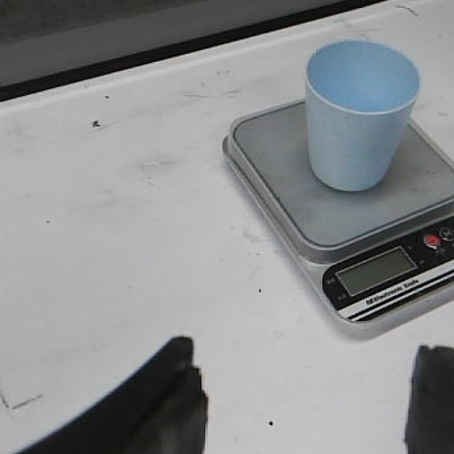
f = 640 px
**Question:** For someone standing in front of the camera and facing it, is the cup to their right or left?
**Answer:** left

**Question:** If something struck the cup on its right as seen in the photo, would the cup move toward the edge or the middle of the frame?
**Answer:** the middle

